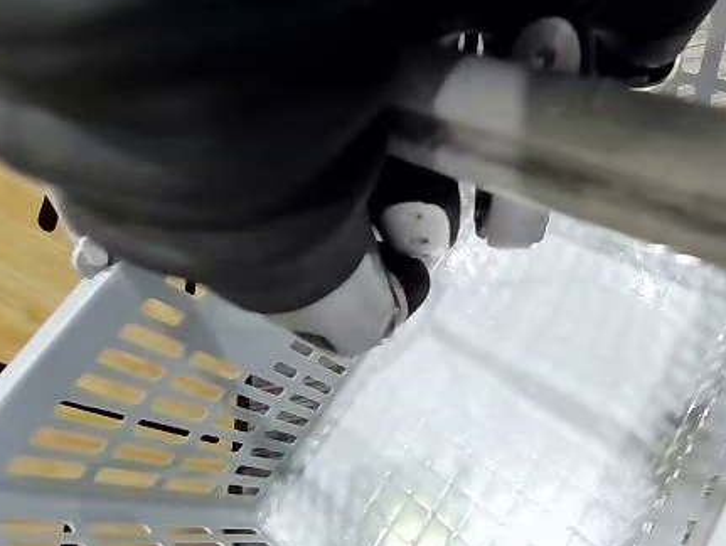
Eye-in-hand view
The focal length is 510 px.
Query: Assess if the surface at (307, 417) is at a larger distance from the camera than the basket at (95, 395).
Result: yes
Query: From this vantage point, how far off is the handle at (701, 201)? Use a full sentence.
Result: The distance from the camera to the handle at (701, 201) is 1.6 inches.
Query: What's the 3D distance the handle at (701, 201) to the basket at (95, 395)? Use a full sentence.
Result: The vector from the handle at (701, 201) to the basket at (95, 395) has a length of 11.1 inches.
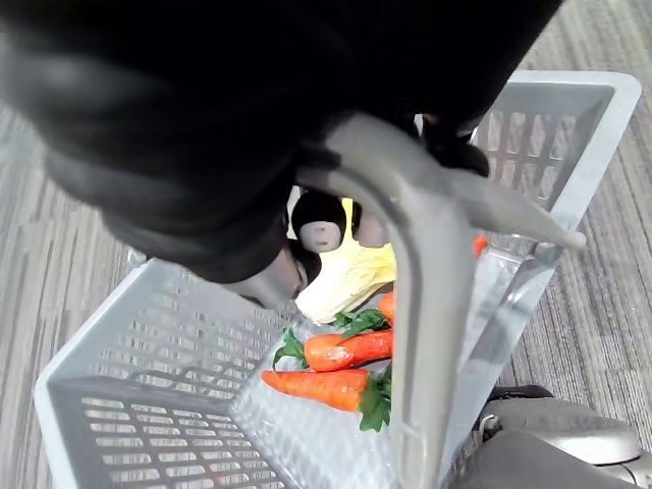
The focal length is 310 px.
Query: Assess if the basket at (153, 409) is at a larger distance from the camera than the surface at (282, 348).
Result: no
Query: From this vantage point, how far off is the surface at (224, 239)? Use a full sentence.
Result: The distance from the camera to the surface at (224, 239) is 2.7 inches.
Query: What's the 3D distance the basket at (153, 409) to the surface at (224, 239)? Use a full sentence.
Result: The vector from the basket at (153, 409) to the surface at (224, 239) has a length of 12.5 inches.
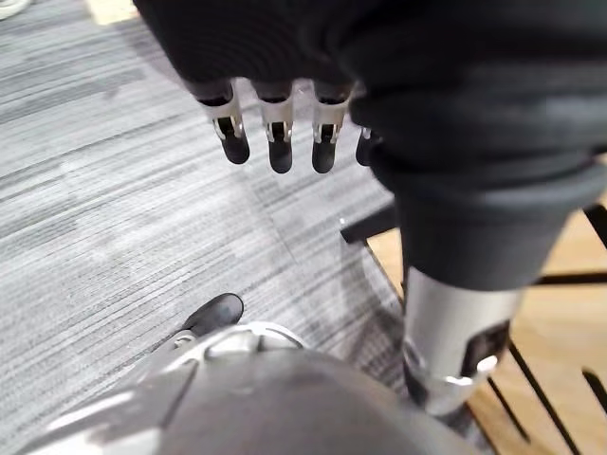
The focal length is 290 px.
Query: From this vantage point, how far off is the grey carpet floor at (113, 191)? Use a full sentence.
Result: The distance from the camera to the grey carpet floor at (113, 191) is 21.2 inches.
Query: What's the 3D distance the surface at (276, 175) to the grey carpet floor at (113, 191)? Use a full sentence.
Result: The vector from the surface at (276, 175) to the grey carpet floor at (113, 191) has a length of 12.2 inches.
